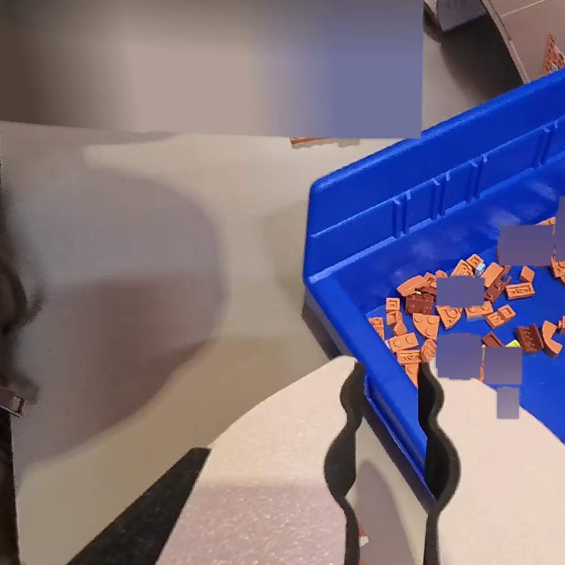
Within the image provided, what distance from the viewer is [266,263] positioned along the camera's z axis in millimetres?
352

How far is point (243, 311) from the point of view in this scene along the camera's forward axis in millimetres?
334

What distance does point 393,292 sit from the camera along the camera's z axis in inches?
12.25

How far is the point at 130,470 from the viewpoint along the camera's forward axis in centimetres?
28.8

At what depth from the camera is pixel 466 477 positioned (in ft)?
0.263

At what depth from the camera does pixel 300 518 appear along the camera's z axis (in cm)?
7.6

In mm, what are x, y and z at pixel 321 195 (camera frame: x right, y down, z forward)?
(20, -34, 245)

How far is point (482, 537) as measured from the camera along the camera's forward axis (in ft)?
0.223

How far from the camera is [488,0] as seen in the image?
39.1 cm

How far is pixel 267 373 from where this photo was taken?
1.010 feet
